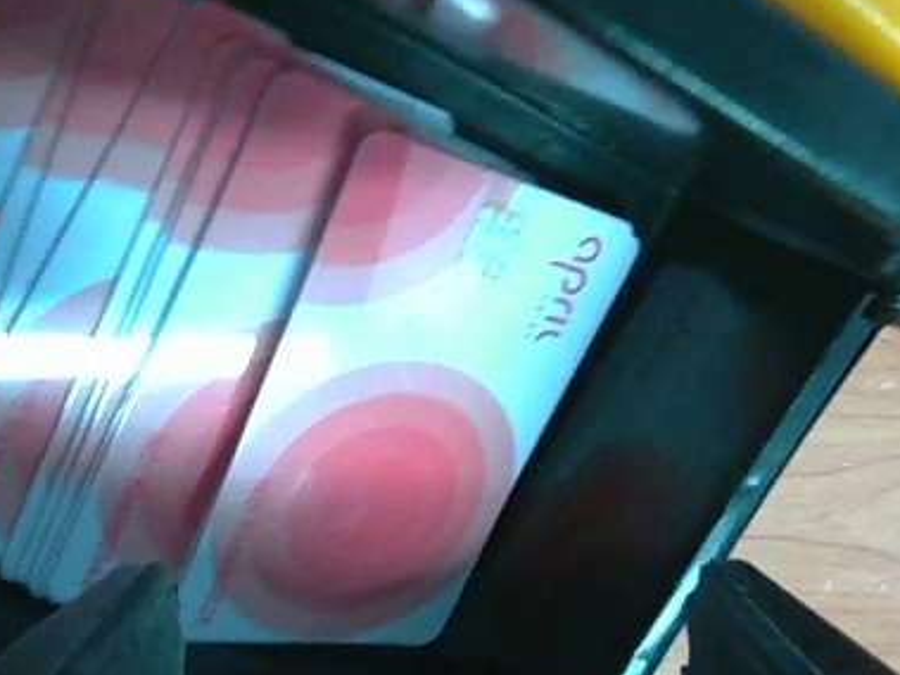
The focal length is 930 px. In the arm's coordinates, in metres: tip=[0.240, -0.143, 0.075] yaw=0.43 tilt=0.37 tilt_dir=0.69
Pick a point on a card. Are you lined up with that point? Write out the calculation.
Card: pixel (459, 286)
Where the gripper would land: (315, 413)
Error right in the image ≈ 0.023 m
Error up in the image ≈ 0.017 m
Image right, in the arm's axes = (cos(yaw), sin(yaw)) = (cos(0.43), sin(0.43)) = (0.909, 0.417)
Image up, in the arm's axes = (-sin(yaw), cos(yaw)) = (-0.417, 0.909)
Move = error right × image right + error up × image up = 0.023 × (0.909, 0.417) + 0.017 × (-0.417, 0.909) = (0.014, 0.025) m
New position = tip + move = (0.240, -0.143) + (0.014, 0.025) = (0.254, -0.118) m
Length of the move = √(0.014² + 0.025²) = 0.029 m
Lined up (within 0.02 m)? 0.029 ≥ 0.02, so no
